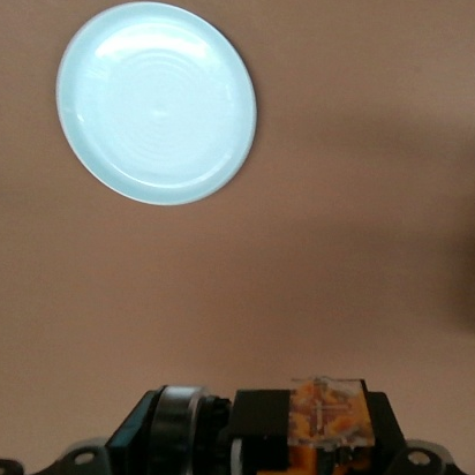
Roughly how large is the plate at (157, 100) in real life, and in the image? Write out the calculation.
Real size ≈ 18.5 cm
Opposite edges: (156, 2), (156, 203)
Size in the image = 203 - 2 = 201 px
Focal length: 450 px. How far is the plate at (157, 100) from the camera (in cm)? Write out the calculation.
Distance = focal length * real size / size in the image = 450 * 18.5 / 201 = 41.4 cm
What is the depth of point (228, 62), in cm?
42.1
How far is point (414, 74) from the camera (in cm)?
44.5
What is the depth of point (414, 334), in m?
0.558
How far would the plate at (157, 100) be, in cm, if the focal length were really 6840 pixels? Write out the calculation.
Distance = focal length * real size / size in the image = 6840 * 18.5 / 201 = 629.6 cm
